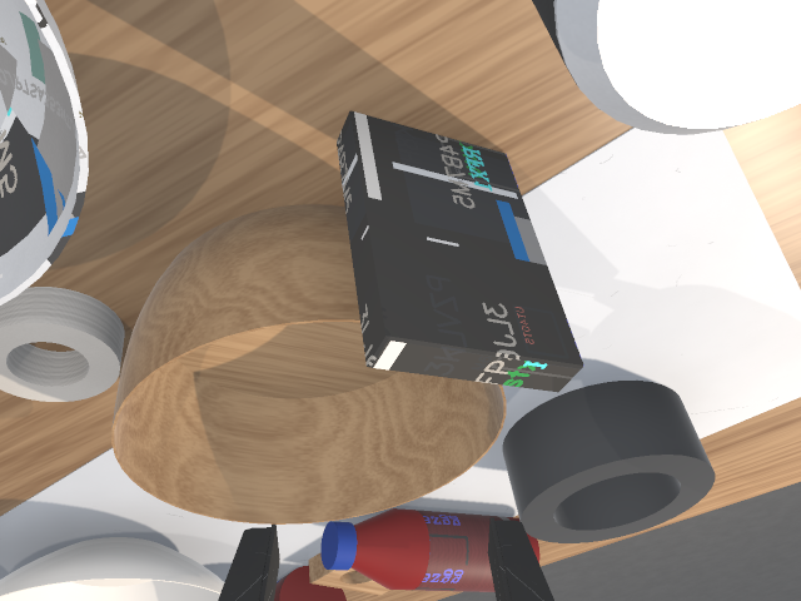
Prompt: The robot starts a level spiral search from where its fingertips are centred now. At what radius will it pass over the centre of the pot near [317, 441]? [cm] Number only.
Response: 12.3

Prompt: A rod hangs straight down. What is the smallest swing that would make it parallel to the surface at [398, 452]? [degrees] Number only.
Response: 4

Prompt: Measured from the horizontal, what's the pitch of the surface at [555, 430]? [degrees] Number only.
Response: 90

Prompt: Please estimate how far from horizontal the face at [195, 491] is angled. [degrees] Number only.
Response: 89

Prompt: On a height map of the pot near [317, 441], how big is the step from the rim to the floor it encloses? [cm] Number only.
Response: 6.4

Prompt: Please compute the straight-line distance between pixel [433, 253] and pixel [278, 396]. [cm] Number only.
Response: 18.3

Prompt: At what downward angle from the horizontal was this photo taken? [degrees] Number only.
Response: 40

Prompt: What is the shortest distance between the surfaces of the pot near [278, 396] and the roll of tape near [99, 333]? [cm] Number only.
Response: 0.9

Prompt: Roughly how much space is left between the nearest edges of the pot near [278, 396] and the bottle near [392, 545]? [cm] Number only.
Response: 11.8

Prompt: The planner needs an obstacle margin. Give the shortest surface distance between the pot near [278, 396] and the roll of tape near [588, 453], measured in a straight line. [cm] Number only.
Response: 8.8

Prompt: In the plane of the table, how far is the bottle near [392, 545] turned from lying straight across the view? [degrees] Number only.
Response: 26

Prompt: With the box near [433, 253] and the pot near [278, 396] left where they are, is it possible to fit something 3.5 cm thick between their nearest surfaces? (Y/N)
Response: N

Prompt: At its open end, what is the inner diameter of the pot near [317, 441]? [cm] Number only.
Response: 15.1

